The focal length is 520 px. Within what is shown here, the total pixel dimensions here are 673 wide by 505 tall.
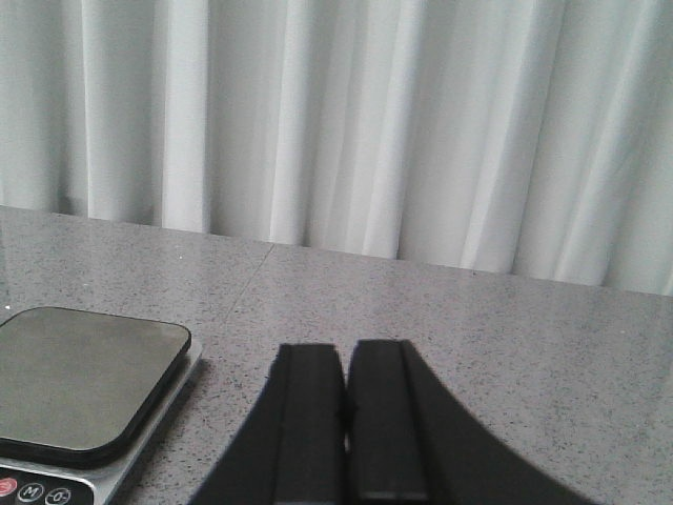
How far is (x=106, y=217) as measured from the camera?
737mm

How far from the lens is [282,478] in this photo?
7.0 cm

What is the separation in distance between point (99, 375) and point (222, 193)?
0.419m

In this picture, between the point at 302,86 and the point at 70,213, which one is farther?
the point at 70,213

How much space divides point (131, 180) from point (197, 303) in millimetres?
297

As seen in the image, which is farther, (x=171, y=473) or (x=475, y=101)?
(x=475, y=101)

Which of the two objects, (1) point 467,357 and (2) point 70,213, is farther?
(2) point 70,213

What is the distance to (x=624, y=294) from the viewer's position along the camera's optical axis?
0.673 metres

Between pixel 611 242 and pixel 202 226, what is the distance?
55.2cm

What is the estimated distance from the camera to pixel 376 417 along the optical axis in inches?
3.38

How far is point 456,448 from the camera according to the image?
2.85 inches

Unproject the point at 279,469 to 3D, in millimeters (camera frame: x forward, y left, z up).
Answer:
(72, 7, -32)

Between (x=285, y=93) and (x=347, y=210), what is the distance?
0.181 m

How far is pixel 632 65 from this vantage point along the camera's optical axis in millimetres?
612

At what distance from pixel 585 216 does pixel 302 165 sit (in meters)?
0.374

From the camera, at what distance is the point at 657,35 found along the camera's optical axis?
603 mm

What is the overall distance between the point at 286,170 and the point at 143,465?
43.9cm

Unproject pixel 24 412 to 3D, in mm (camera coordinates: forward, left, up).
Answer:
(303, 179, -100)

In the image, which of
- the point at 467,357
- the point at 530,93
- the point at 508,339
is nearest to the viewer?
the point at 467,357

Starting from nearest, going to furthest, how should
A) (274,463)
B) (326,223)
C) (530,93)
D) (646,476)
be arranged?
(274,463) → (646,476) → (530,93) → (326,223)

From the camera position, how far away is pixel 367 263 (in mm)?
680

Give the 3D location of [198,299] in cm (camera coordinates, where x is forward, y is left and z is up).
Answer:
(53.7, 14.0, -6.1)

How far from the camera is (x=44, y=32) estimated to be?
0.691m
